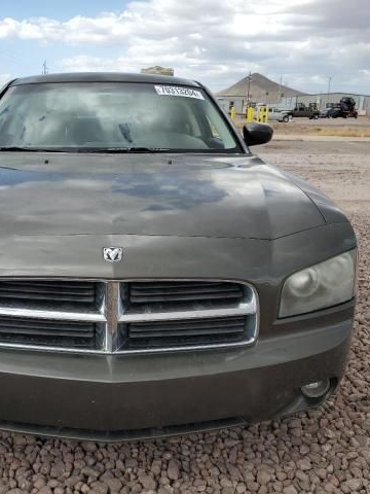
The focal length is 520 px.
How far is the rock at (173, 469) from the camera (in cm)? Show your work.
Edge pixels: (172, 458), (173, 480)
Real size ≈ 8.4 cm
Size in the image = √((173 − 172)² + (480 − 458)²) = 22 px
Depth = focal length × real size / size in the image = 520 × 8.4 / 22 = 198.5 cm
